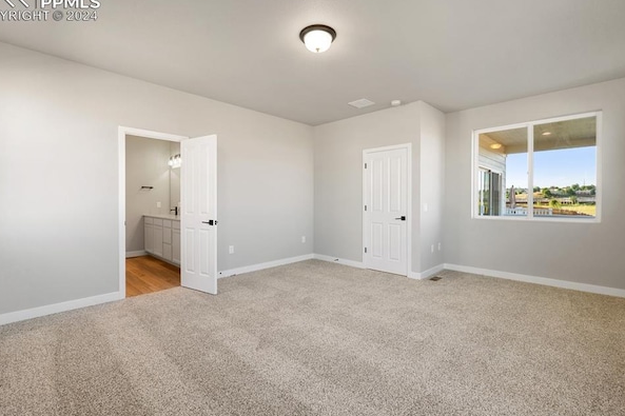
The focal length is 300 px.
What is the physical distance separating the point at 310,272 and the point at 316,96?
2824 mm

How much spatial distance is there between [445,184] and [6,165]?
5926 millimetres

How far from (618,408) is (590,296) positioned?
106 inches

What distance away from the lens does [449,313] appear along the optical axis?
10.7 feet

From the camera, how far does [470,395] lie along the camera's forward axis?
190 centimetres

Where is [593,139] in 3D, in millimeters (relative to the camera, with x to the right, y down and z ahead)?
(3835, -934, 4134)

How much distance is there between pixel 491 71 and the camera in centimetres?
355

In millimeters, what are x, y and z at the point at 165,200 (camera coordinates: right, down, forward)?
(-3440, -172, 6861)

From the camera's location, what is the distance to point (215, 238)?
3.86 m

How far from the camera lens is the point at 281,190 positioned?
5644 millimetres

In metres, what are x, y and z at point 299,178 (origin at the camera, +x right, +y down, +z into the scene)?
(-0.26, -0.60, 6.00)

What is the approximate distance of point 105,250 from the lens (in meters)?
3.49

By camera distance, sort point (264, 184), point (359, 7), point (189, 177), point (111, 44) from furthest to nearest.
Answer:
1. point (264, 184)
2. point (189, 177)
3. point (111, 44)
4. point (359, 7)

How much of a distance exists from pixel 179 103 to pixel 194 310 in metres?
2.83

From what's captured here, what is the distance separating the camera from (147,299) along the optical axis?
11.8ft

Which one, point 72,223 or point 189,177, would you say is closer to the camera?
point 72,223

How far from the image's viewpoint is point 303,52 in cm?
307

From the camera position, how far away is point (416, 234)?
15.4 ft

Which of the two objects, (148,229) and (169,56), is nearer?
(169,56)

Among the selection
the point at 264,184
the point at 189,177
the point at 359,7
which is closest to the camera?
the point at 359,7

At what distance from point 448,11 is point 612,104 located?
3.13 m

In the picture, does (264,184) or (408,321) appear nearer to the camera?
(408,321)

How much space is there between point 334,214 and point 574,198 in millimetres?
3671
